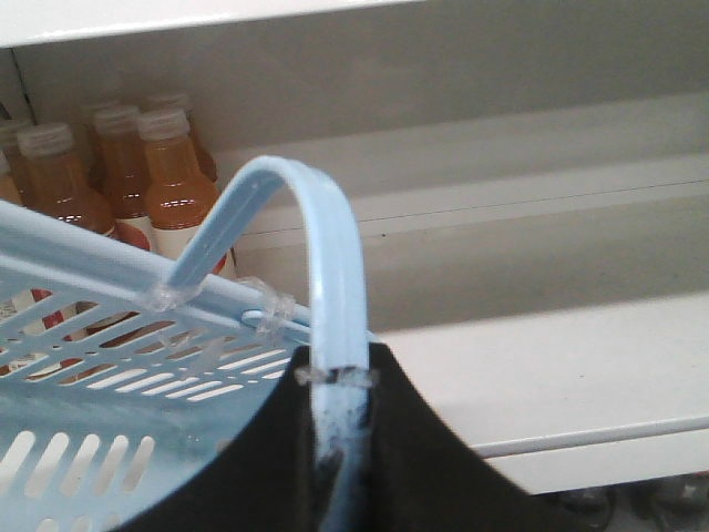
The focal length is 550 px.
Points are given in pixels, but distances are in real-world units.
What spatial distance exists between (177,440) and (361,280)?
0.841ft

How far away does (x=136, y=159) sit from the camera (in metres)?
0.477

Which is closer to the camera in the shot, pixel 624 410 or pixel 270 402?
pixel 270 402

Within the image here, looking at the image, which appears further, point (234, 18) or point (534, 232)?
point (534, 232)

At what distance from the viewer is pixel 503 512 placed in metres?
0.061

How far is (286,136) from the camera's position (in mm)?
614

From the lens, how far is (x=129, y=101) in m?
0.570

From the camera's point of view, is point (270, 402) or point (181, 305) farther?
point (181, 305)

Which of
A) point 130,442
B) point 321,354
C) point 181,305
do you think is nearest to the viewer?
point 321,354

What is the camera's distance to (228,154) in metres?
0.621

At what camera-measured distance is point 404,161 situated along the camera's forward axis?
634 mm

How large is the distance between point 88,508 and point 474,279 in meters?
0.387

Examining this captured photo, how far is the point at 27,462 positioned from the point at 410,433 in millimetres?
265

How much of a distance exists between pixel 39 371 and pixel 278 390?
0.217m

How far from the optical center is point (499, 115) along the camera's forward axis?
0.613 m

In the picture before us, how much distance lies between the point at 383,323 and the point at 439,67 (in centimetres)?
28.5

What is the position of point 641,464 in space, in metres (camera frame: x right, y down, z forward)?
(0.201, 0.149, 0.365)

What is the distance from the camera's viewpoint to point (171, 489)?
0.942ft

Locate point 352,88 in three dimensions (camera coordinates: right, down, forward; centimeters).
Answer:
(1.3, -16.6, 59.1)

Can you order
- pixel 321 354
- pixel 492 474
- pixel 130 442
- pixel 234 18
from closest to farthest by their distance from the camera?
pixel 492 474
pixel 321 354
pixel 234 18
pixel 130 442

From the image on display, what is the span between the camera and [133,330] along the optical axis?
0.198m

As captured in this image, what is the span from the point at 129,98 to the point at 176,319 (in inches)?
18.24

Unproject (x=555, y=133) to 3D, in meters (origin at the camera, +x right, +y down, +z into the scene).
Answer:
(0.246, -0.124, 0.627)
